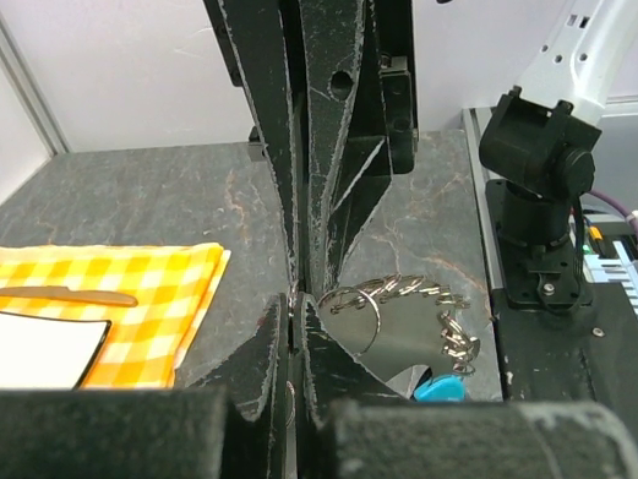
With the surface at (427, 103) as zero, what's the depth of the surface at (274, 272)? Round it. -24 cm
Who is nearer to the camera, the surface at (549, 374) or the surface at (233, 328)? the surface at (549, 374)
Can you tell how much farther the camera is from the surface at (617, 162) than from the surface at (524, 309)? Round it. 15 cm
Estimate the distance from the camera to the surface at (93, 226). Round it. 64 cm
